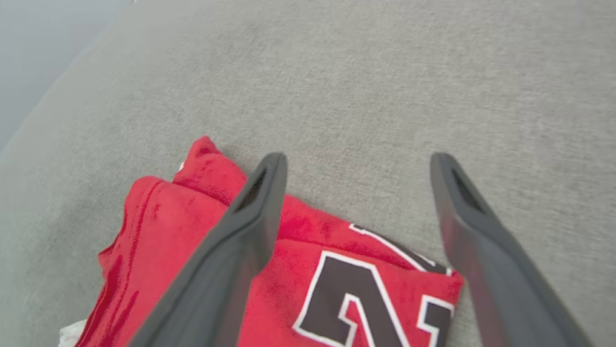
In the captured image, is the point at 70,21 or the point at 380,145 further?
the point at 70,21

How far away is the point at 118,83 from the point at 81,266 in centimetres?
23.0

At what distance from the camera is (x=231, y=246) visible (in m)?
0.077

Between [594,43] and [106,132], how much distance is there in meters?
0.448

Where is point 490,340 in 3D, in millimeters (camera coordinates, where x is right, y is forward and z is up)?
(35, 67, -32)

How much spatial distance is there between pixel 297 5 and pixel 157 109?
0.182 m

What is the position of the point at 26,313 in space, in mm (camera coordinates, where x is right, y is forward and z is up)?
(-237, 336, -118)

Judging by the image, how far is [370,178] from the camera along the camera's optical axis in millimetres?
231

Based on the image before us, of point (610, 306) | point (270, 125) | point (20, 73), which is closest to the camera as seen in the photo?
point (610, 306)

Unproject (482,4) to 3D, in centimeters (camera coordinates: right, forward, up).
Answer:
(13.9, 26.7, 13.6)

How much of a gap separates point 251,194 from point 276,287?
0.391 ft

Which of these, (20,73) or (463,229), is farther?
(20,73)

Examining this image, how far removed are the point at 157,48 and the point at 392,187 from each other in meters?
0.378

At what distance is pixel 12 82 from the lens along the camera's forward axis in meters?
0.783

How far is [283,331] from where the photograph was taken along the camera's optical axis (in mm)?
179

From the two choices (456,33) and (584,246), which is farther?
(456,33)

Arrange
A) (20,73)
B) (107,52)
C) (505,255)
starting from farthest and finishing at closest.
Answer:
(20,73) → (107,52) → (505,255)

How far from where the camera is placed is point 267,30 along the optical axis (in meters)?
0.374

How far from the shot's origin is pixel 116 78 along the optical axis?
466mm

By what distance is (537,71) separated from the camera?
213mm

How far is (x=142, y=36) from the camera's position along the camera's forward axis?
20.01 inches

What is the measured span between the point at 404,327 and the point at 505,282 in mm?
114

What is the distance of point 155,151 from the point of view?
1.149 feet
